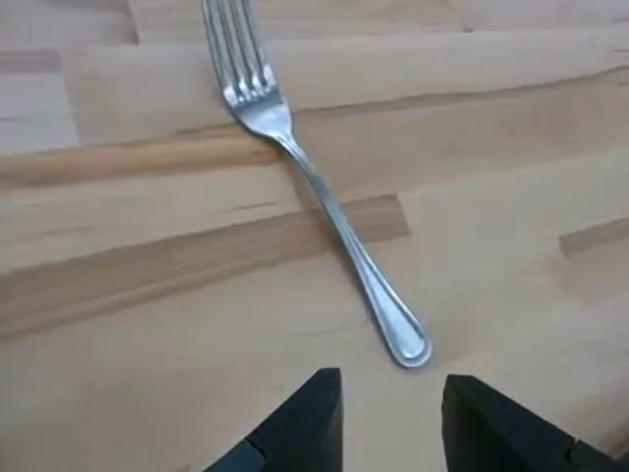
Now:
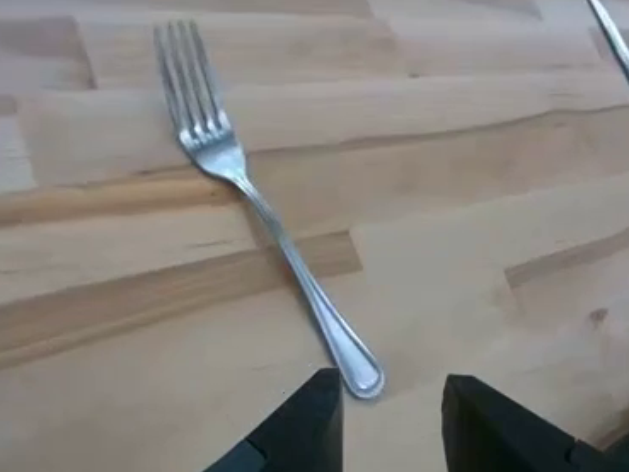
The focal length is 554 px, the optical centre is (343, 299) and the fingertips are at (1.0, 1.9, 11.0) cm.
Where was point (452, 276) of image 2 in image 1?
[504, 244]
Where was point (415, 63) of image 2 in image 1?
[469, 17]
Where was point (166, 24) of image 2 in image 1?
out of view
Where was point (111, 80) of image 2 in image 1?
[154, 34]
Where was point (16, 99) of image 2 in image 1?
[59, 54]
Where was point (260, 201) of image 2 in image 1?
[306, 162]
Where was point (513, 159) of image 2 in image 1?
[573, 120]
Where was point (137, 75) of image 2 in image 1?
[180, 29]
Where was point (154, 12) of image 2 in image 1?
out of view
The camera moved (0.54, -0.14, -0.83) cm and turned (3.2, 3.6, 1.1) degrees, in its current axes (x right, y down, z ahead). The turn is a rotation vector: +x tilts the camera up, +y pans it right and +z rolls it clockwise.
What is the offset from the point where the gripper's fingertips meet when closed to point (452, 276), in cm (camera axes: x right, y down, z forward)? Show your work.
Same point in image 1: (504, 244)
Lens distortion: small
Corrected for the turn = (504, 244) rotated by (-3.2, -3.6, -1.1) degrees = (466, 273)
Disparity in x = 466 - 452 = 14 px
Pixels from centre = 466 - 343 = 123 px
Depth = (focal length * move right - pixels from centre * move ahead) / disparity = (554 * 0.54 - 123 * (-0.83)) / 14 = (299.16 - (-102.09)) / 14 = 401.25 / 14 = 28.7 cm
Right of the camera = (x - centre x) * depth / focal length = (452 - 343) * 28.7 / 554 = 5.6 cm
Down from the camera = (y - centre y) * depth / focal length = (276 - 299) * 28.7 / 554 = -1.2 cm
Offset = (right, down, depth) - fingertips = (5.6, -1.2, 28.7) - (1.0, 1.9, 11.0) = (4.6, -3.1, 17.7) cm
Is that point where the fingertips would close? no
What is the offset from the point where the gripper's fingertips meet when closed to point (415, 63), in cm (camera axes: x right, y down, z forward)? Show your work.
Same point in image 1: (469, 17)
Lens distortion: small, but there's too little parallax to triangulate reliably
Depth ~ 31.8 cm
Right of the camera = (x - centre x) * depth / focal length = (415 - 343) * 31.8 / 554 = 4.1 cm
Down from the camera = (y - centre y) * depth / focal length = (63 - 299) * 31.8 / 554 = -13.5 cm
Offset = (right, down, depth) - fingertips = (4.1, -13.5, 31.8) - (1.0, 1.9, 11.0) = (3.1, -15.4, 20.8) cm
Is that point where the fingertips would close? no
